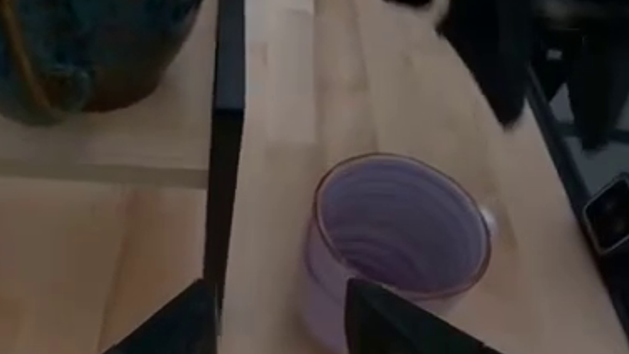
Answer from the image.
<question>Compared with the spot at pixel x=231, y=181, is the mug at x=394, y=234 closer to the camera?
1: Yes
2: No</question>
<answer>2</answer>
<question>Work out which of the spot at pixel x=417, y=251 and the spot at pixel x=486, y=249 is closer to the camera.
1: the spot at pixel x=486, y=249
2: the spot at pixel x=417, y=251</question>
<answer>1</answer>
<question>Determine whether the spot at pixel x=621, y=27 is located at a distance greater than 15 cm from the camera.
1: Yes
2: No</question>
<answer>1</answer>
